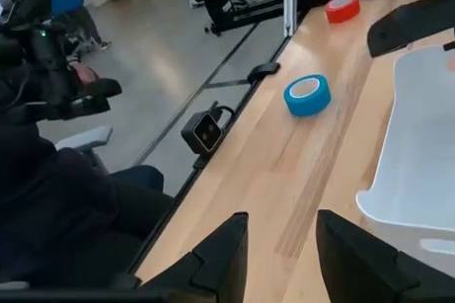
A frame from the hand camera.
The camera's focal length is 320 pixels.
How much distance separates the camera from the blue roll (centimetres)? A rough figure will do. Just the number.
44
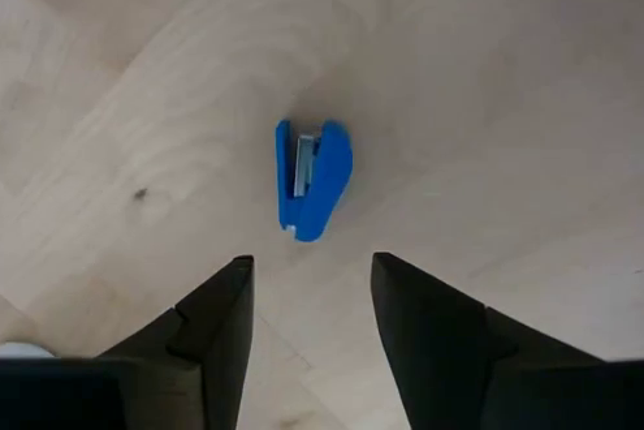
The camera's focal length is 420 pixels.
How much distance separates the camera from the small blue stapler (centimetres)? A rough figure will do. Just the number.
13
